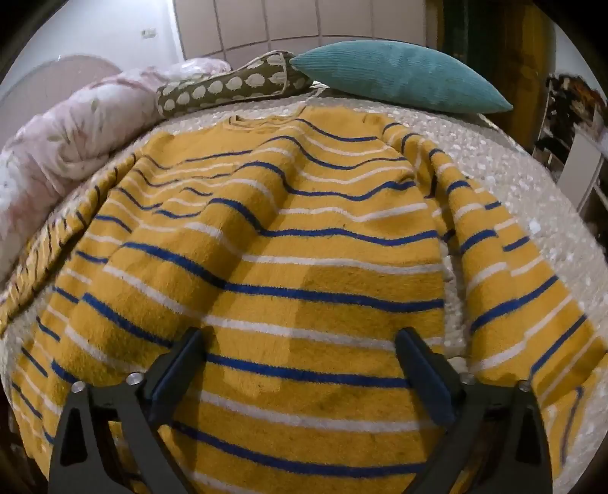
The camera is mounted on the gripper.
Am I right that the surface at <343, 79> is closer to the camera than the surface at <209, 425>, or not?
no
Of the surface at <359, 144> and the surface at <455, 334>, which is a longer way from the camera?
surface at <359, 144>
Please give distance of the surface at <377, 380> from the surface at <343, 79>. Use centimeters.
48.2
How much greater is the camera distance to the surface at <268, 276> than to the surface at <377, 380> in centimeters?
3.0
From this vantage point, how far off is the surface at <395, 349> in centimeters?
9.2
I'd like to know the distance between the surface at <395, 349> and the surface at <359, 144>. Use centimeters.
17.2
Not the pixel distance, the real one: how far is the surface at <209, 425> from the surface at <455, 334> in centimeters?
12.5
